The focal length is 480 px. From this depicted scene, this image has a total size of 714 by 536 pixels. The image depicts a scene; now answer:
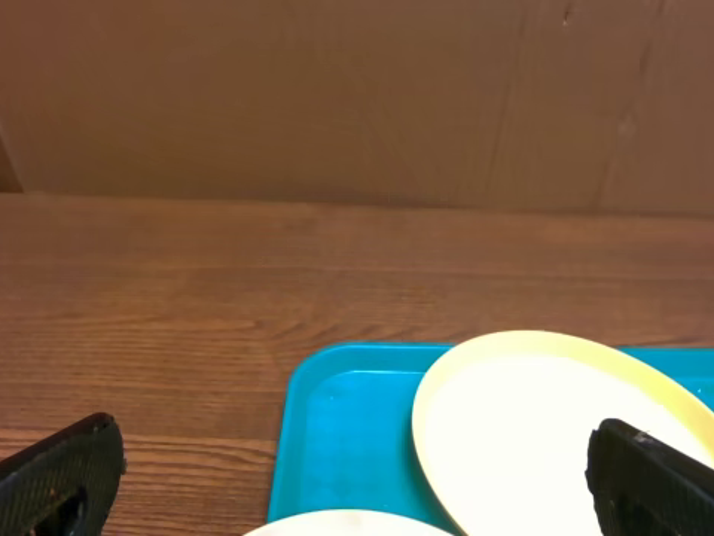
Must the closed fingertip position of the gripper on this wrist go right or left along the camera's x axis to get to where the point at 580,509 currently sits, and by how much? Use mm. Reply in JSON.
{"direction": "right", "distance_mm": 120}

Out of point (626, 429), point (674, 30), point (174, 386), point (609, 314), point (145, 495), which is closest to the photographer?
point (626, 429)

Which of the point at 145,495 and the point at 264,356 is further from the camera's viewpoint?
the point at 264,356

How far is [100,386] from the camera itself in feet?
1.077

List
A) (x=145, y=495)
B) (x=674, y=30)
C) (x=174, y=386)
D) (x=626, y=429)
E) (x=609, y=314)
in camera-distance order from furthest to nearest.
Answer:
(x=674, y=30), (x=609, y=314), (x=174, y=386), (x=145, y=495), (x=626, y=429)

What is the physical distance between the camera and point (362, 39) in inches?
20.52

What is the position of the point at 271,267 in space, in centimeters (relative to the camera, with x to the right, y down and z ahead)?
(-8.4, -0.1, 47.4)

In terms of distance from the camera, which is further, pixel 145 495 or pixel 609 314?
pixel 609 314

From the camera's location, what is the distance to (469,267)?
0.488 metres

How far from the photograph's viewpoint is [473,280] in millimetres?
465

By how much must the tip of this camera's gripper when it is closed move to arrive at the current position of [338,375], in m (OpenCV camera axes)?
(-0.012, 0.042, 0.247)

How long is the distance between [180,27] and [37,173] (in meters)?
0.298

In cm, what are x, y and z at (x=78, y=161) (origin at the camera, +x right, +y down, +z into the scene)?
(-36.9, -14.0, 63.3)

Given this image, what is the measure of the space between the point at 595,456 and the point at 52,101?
69.7 cm

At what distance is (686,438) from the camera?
0.288 m

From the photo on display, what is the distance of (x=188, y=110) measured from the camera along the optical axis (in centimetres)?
58.1

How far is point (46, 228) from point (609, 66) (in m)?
0.642

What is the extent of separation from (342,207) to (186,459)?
38.1cm

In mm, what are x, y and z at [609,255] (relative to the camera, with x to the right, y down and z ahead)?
(273, -14, 521)

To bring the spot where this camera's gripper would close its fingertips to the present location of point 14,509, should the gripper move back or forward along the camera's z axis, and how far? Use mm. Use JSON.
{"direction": "back", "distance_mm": 29}

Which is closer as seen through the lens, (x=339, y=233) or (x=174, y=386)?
(x=174, y=386)

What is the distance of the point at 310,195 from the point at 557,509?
46.4 cm

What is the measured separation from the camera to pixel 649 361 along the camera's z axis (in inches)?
13.92

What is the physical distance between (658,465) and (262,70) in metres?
0.559

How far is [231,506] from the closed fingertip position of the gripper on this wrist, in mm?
198

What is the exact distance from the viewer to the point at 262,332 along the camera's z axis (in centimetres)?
38.6

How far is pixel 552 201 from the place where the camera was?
61.3 centimetres
